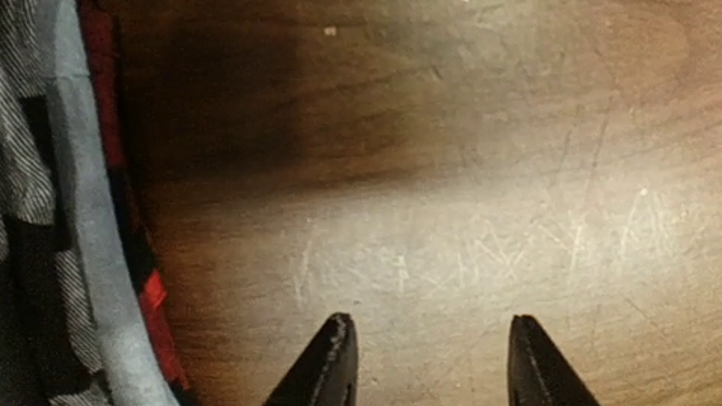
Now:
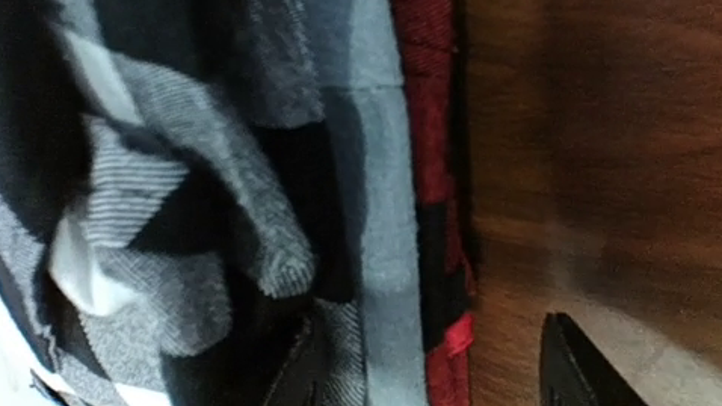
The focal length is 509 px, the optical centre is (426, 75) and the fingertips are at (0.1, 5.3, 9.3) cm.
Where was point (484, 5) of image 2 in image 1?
[132, 26]
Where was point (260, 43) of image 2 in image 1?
[12, 32]
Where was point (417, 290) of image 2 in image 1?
[118, 235]
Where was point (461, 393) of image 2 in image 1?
[171, 347]
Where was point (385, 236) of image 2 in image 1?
[89, 189]
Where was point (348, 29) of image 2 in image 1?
[53, 35]
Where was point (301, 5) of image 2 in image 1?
[33, 10]
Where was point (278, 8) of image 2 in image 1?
[22, 11]
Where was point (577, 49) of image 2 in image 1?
[200, 46]
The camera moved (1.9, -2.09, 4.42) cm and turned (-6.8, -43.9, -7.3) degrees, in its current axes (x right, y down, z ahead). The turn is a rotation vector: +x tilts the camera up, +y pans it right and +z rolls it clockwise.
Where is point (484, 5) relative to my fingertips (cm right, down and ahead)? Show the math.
Same point in image 1: (132, 26)
Lens distortion: too large to triangulate
Depth ≈ 10.5 cm
Right of the camera = (x − centre x) × depth / focal length = (484 − 426) × 10.5 / 509 = 1.2 cm
Down from the camera = (y − centre y) × depth / focal length = (5 − 75) × 10.5 / 509 = -1.4 cm
From the fingertips = (right, down, depth) − fingertips = (1.2, -1.4, 10.5) − (0.1, 5.3, 9.3) = (1.1, -6.7, 1.2) cm
Would closing now pinch that exact spot? no
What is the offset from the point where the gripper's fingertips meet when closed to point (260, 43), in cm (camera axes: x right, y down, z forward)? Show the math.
Same point in image 1: (12, 32)
Lens distortion: too large to triangulate
Depth ≈ 7.5 cm
Right of the camera = (x − centre x) × depth / focal length = (260 − 426) × 7.5 / 509 = -2.4 cm
Down from the camera = (y − centre y) × depth / focal length = (43 − 75) × 7.5 / 509 = -0.5 cm
From the fingertips = (right, down, depth) − fingertips = (-2.4, -0.5, 7.5) − (0.1, 5.3, 9.3) = (-2.5, -5.8, -1.8) cm
Would closing now pinch that exact spot? no
